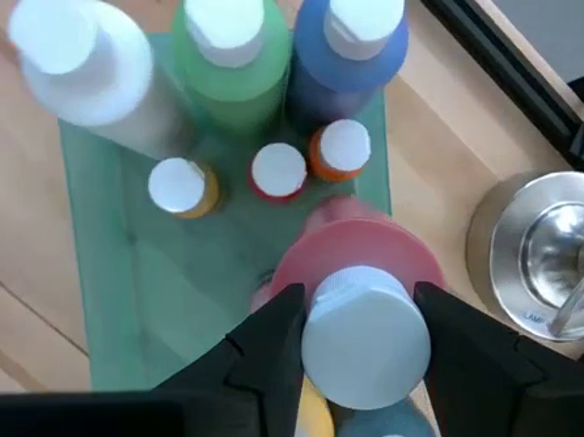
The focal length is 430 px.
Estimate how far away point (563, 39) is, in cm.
123.6
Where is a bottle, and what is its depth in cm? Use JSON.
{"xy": [232, 41], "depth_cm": 14.9}
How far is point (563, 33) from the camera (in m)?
1.24
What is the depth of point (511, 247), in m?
0.30
